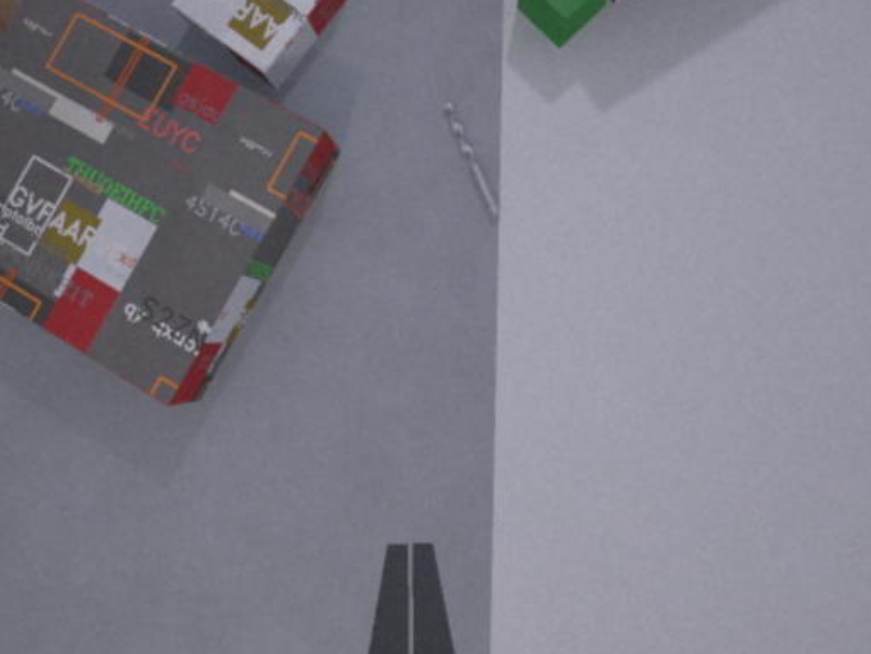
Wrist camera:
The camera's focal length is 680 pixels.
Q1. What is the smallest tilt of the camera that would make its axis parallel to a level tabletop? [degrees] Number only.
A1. 85

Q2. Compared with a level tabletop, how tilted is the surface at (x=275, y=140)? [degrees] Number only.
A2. 0

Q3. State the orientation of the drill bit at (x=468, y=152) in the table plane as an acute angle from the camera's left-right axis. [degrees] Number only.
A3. 67

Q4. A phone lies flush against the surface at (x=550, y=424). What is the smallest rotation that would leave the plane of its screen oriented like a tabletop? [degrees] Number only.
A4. 0

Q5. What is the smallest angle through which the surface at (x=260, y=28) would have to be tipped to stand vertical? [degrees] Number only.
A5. 90

